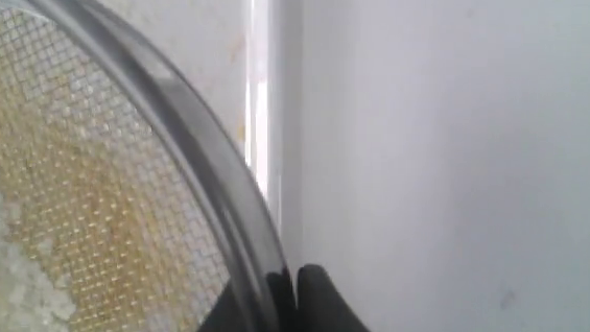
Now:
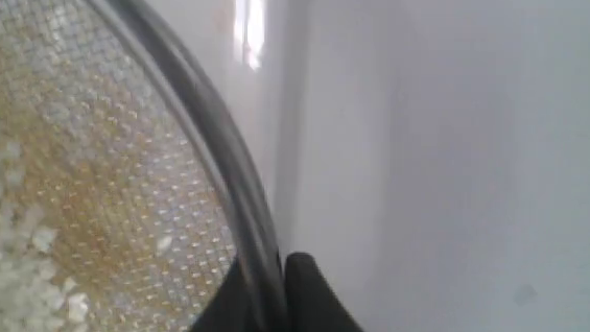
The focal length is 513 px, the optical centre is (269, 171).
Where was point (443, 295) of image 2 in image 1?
[407, 299]
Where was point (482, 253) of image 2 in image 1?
[437, 258]
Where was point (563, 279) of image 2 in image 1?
[507, 279]
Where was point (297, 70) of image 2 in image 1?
[279, 106]
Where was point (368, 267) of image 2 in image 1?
[340, 275]
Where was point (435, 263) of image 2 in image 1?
[398, 269]
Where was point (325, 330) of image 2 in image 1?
on the gripper
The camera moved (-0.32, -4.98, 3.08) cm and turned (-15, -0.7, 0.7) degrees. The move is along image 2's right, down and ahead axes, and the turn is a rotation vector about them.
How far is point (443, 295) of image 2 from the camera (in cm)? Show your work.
Same point in image 1: (407, 299)
Lens distortion: small
Corrected for the turn = (407, 299) rotated by (15, 0.7, -0.7) degrees = (410, 161)
Disparity in y = 161 - 295 = -134 px
Pixels from centre = 161 - 171 = -10 px
Depth = (focal length × move down - pixels from centre × move ahead) / disparity = (513 × (-4.98) - (-10) × 3.08) / (-134) = (-2554.74 - (-30.8)) / (-134) = -2523.94 / (-134) = 18.8 cm
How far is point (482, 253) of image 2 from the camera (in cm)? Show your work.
Same point in image 1: (437, 258)
Lens distortion: small
Corrected for the turn = (437, 258) rotated by (15, 0.7, -0.7) degrees = (443, 121)
Disparity in y = 121 - 253 = -132 px
Pixels from centre = 121 - 171 = -50 px
Depth = (focal length × move down - pixels from centre × move ahead) / disparity = (513 × (-4.98) - (-50) × 3.08) / (-132) = (-2554.74 - (-154)) / (-132) = -2400.74 / (-132) = 18.2 cm
